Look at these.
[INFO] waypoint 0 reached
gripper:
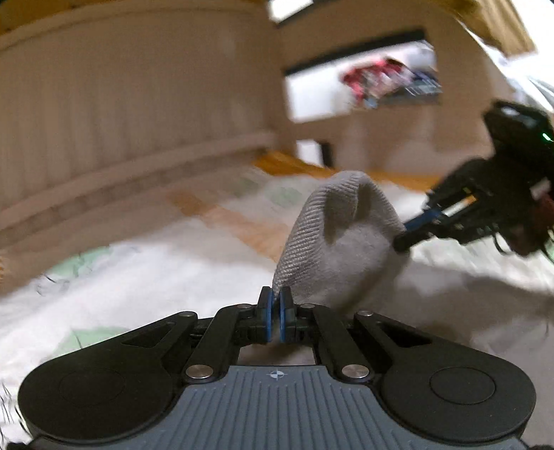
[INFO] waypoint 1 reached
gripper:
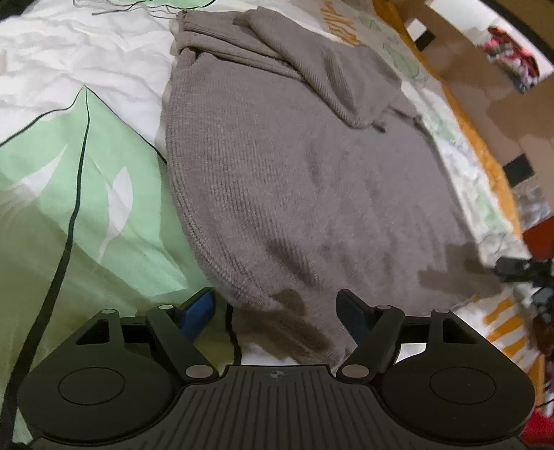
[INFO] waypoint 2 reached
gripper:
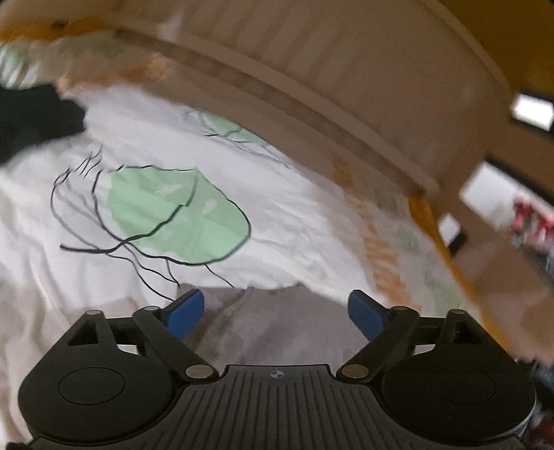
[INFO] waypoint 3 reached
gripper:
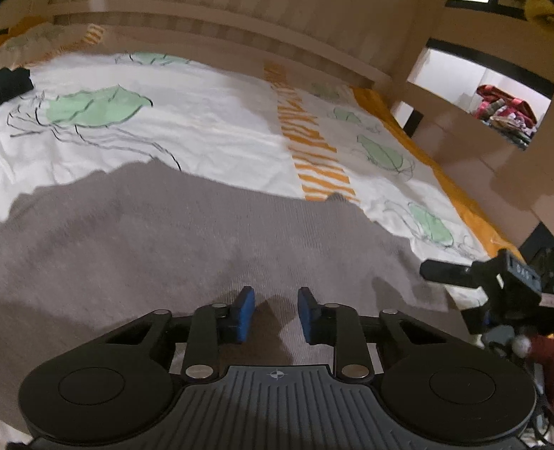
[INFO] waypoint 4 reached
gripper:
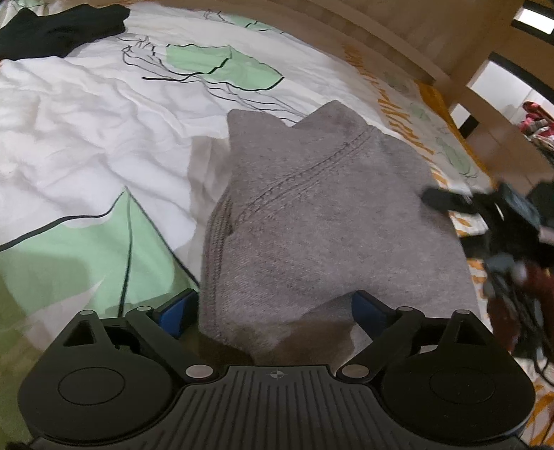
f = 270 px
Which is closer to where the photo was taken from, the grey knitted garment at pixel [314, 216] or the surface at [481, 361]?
The surface at [481, 361].
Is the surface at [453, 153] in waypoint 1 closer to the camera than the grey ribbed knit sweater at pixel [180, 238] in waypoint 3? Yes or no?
No.
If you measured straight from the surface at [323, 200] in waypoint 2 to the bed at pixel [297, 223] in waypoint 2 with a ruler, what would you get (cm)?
16.6 centimetres.
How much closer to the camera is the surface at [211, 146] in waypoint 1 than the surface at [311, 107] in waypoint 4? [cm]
20.4 centimetres.
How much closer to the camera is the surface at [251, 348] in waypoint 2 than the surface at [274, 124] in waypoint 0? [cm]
111.1 centimetres.
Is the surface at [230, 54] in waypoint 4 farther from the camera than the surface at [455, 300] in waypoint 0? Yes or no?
Yes.
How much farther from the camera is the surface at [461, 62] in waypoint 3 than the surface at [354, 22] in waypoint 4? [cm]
16.8 centimetres.
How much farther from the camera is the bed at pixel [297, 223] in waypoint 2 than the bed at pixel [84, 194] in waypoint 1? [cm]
37.8 centimetres.
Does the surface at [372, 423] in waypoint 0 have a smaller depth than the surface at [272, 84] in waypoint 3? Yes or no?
Yes.
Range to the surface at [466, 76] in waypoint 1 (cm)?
72.4 centimetres.
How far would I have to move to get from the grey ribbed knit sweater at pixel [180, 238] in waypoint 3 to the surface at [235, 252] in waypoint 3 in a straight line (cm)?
4.8 centimetres.
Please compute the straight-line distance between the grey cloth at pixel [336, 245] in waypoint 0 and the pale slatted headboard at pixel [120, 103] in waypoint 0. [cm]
114.2 centimetres.
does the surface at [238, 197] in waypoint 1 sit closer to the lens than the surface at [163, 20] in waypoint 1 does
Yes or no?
Yes.
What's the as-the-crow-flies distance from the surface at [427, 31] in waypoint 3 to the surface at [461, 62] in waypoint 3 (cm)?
44.1 centimetres.
